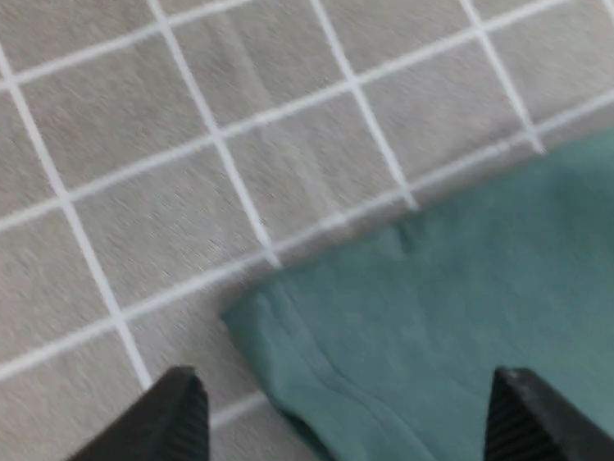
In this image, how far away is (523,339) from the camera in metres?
0.233

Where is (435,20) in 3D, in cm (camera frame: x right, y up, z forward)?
(4.3, 7.1, 24.8)

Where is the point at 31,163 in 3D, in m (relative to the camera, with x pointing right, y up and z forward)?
(-0.082, 0.020, 0.224)

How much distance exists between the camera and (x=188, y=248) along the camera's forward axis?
225mm

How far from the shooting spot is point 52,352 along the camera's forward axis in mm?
216

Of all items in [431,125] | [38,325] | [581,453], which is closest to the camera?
[581,453]

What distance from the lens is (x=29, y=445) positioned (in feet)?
0.693

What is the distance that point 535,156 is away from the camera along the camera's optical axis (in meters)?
0.244

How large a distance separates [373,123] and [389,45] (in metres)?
0.028

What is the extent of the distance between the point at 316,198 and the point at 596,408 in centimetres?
11.1

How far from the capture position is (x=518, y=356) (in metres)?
0.231

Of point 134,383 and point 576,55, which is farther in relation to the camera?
point 576,55

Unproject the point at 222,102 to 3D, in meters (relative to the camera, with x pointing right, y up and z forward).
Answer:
(-0.026, 0.040, 0.234)

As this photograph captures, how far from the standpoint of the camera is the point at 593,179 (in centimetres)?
24.5

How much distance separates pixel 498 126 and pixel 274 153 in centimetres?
7.6

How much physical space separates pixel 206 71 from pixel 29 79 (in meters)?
0.053

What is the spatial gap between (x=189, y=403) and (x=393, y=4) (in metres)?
0.181

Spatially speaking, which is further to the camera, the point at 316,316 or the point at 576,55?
the point at 576,55

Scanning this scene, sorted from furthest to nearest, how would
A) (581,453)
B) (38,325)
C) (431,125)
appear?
(431,125)
(38,325)
(581,453)

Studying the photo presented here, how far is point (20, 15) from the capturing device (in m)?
0.232

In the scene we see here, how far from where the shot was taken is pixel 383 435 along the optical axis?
222 millimetres

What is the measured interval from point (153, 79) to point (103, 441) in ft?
0.530
